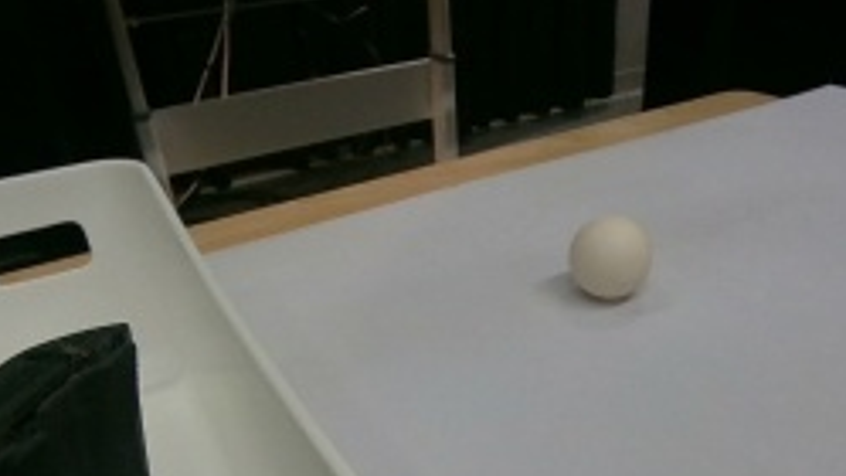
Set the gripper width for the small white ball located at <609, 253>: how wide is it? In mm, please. 38
